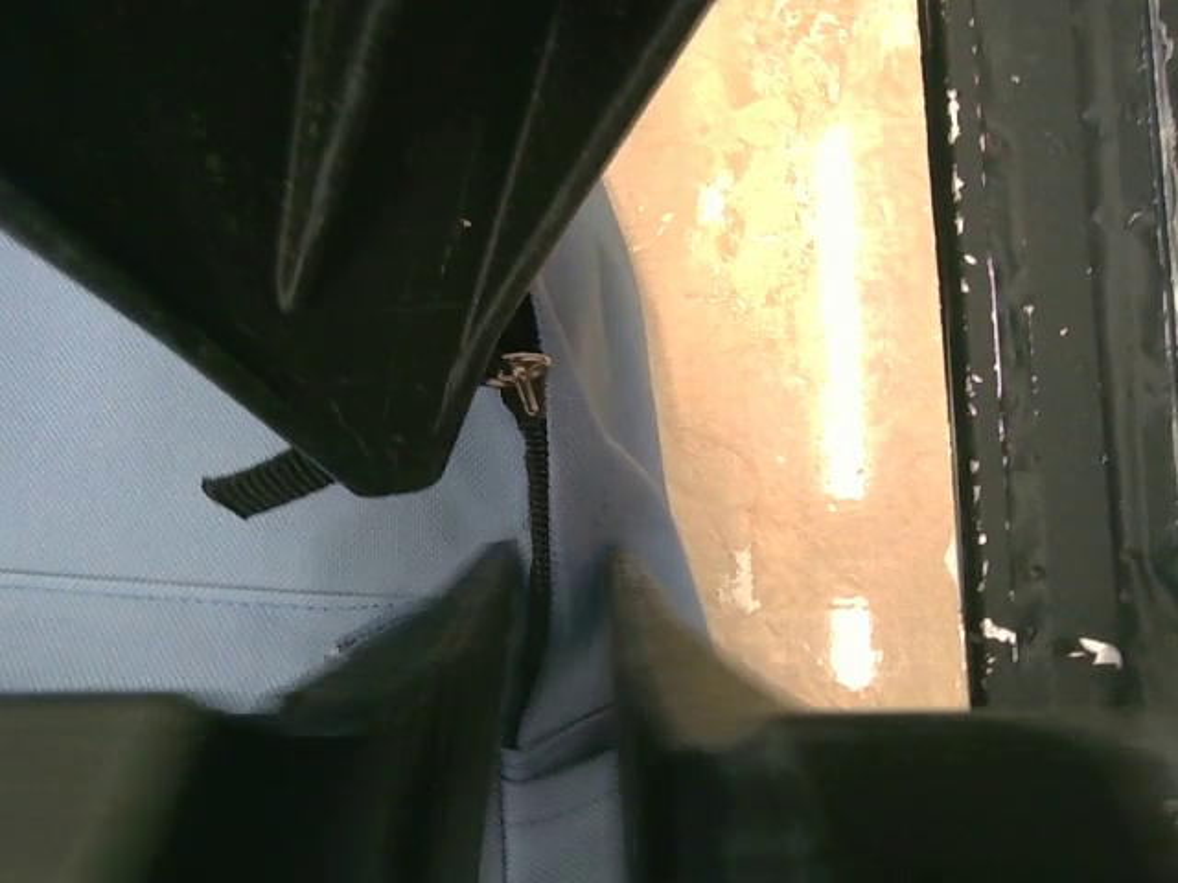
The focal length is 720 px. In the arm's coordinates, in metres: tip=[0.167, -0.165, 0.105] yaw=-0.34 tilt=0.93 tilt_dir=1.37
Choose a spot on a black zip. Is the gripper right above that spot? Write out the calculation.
Black zip: pixel (536, 482)
Spot straight below the gripper: (561, 565)
Gap right in the picture: about -0.004 m
Gap up in the picture: about 0.017 m
Picture right, in the arm's axes = (cos(yaw), sin(yaw)) = (cos(-0.34), sin(-0.34)) = (0.943, -0.333)
Picture up, in the arm's axes = (-sin(yaw), cos(yaw)) = (0.333, 0.943)
Move = gap right * picture right + gap up * picture up = -0.004 * (0.943, -0.333) + 0.017 * (0.333, 0.943) = (0.002, 0.017) m
Goal = tip + move = (0.167, -0.165) + (0.002, 0.017) = (0.169, -0.148) m
Length of the move = sqrt(0.002^2 + 0.017^2) = 0.017 m
Lined up (within 0.02 m)? 0.017 < 0.02, so yes
